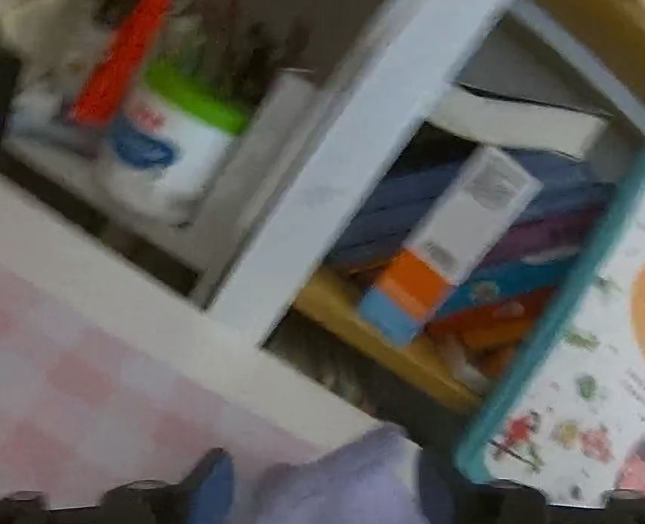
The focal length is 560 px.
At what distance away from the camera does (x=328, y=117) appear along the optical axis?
32.0cm

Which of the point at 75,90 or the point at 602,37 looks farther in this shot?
the point at 75,90

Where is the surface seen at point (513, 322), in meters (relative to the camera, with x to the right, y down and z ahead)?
(0.152, 0.046, 0.428)

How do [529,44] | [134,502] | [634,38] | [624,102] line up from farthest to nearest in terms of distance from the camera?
[529,44]
[624,102]
[634,38]
[134,502]

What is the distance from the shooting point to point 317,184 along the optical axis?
320 millimetres

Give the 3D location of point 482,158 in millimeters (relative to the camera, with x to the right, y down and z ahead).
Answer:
(101, -67, 346)

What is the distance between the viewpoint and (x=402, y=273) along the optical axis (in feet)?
1.20

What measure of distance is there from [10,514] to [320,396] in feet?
0.89

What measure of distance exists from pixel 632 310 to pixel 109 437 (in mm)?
355

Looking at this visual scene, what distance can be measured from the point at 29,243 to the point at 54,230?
0.03 metres

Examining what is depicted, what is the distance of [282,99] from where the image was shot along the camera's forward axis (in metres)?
0.38

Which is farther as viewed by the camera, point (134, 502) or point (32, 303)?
point (32, 303)

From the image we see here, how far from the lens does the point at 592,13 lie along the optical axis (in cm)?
34.5

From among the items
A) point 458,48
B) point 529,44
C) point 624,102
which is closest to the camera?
point 458,48

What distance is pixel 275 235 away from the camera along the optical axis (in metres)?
0.33

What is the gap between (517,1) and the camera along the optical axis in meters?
0.41

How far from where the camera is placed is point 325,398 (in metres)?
0.34

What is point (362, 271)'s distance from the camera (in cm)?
42.4

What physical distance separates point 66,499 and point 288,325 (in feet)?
0.83

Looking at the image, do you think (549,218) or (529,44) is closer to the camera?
(549,218)

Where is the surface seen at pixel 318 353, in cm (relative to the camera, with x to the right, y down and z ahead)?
(-0.3, 6.7, 41.1)

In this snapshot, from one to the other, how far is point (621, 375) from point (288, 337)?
0.25m

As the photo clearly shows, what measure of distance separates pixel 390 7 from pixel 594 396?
309mm
